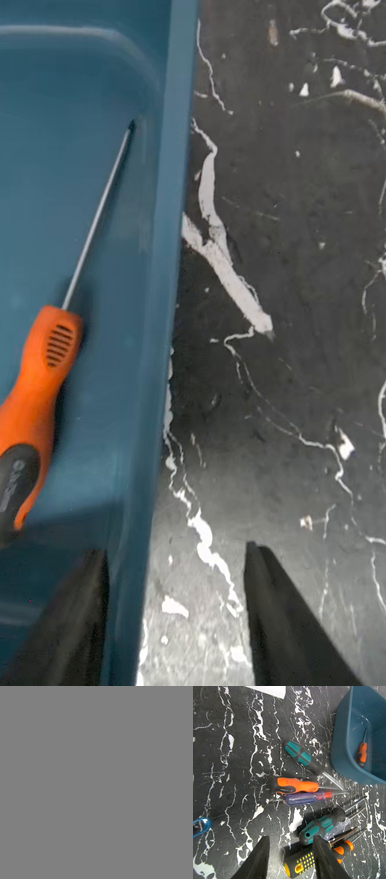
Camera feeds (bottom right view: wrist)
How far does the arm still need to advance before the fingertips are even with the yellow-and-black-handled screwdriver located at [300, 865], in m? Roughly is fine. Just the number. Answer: 0.03
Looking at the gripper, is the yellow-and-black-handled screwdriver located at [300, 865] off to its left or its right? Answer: right
